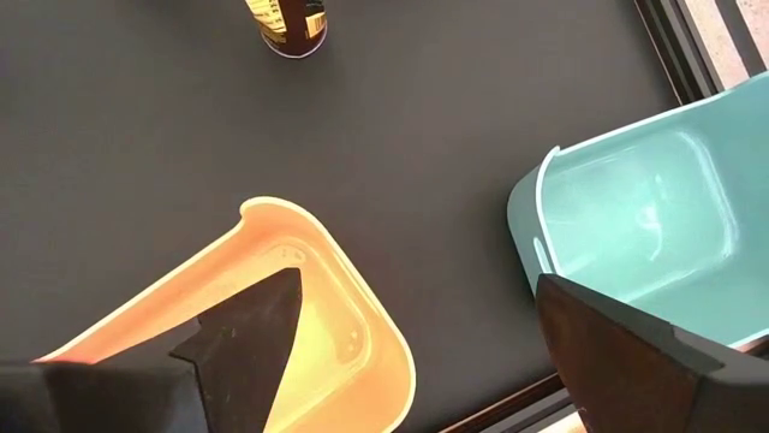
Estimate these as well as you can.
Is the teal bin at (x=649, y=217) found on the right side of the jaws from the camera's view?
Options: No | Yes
Yes
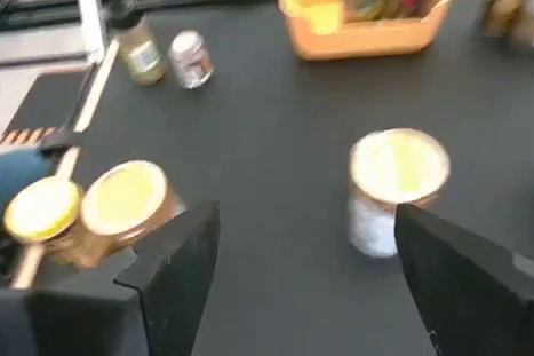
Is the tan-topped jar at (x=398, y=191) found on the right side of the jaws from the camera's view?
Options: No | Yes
Yes
